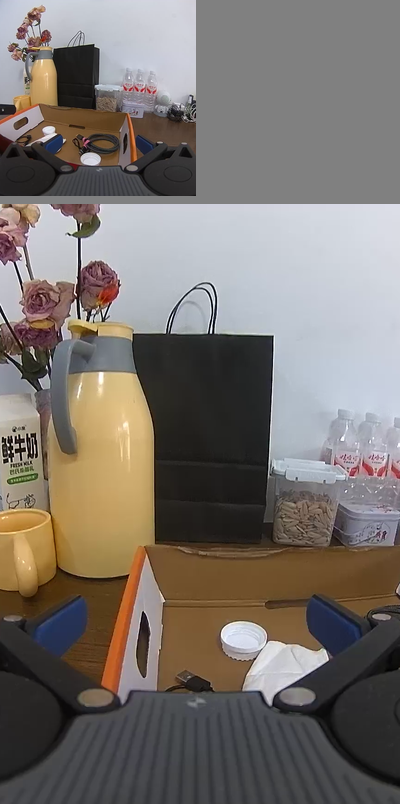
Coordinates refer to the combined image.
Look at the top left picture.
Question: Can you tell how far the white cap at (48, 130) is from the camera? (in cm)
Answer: 30.3

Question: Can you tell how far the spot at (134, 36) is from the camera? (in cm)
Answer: 53.6

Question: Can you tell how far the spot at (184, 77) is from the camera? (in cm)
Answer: 50.3

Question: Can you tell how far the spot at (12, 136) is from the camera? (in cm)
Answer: 24.0

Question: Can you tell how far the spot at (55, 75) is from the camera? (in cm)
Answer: 48.5

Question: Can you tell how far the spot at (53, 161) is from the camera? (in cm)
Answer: 5.7

